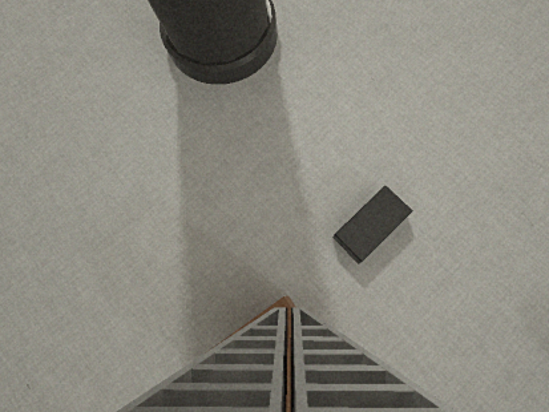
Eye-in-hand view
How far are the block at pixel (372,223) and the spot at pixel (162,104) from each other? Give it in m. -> 0.182
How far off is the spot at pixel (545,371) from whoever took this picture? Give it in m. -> 0.218
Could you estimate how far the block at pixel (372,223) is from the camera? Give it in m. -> 0.233
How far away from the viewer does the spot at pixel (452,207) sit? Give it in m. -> 0.246
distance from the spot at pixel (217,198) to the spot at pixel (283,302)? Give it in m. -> 0.101
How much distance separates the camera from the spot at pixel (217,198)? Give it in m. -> 0.262
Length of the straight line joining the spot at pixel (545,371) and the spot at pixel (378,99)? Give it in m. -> 0.209
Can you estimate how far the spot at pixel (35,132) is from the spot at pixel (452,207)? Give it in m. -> 0.314
